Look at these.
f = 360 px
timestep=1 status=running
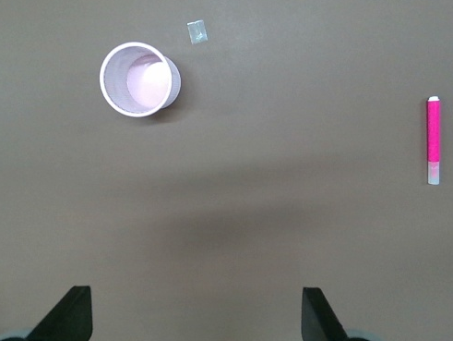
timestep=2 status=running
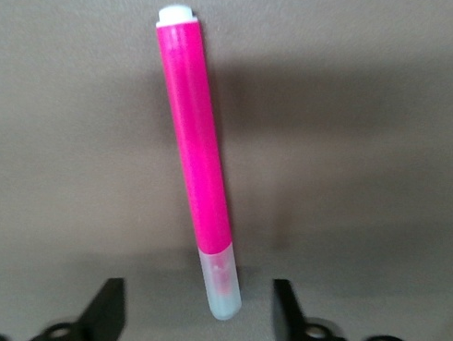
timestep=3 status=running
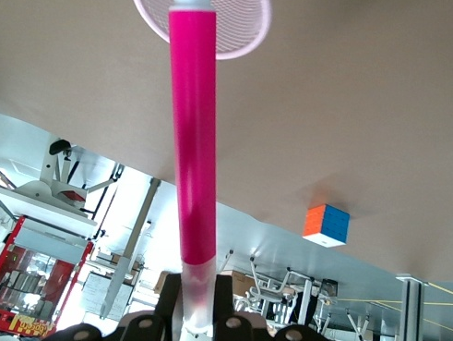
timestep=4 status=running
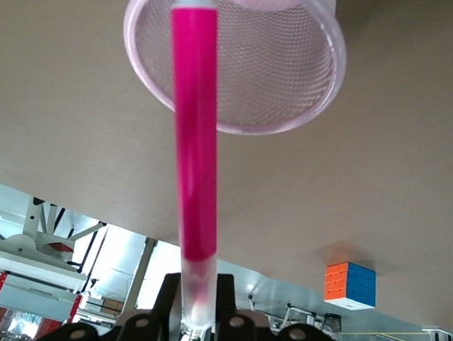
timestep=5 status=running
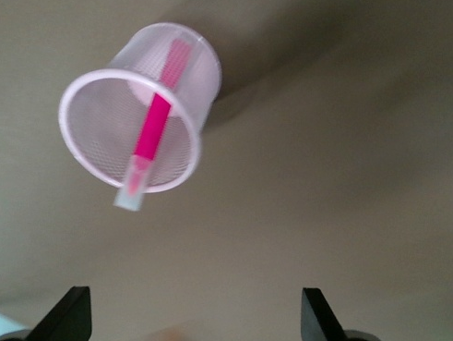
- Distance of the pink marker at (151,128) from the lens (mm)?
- approx. 238 millimetres
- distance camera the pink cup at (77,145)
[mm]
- approx. 231 millimetres
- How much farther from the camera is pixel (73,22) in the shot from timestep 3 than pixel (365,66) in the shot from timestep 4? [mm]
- 155 millimetres
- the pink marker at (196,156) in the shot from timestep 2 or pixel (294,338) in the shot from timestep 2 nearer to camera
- pixel (294,338) in the shot from timestep 2
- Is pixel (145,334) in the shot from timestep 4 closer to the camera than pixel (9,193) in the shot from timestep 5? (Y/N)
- Y
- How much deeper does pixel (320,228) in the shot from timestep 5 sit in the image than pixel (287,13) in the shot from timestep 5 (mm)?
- approx. 129 millimetres
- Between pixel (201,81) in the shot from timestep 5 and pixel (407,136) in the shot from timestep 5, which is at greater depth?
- pixel (407,136) in the shot from timestep 5
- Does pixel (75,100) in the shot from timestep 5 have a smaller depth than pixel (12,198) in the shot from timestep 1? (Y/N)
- Y
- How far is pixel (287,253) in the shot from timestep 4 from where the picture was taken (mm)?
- approx. 623 millimetres
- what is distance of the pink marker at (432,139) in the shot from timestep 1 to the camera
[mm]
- approx. 531 millimetres
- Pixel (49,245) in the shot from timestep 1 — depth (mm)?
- approx. 584 millimetres
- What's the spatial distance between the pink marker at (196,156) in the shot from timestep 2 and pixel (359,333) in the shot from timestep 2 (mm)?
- approx. 120 millimetres
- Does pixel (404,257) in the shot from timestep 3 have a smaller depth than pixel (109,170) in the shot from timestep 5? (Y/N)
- N
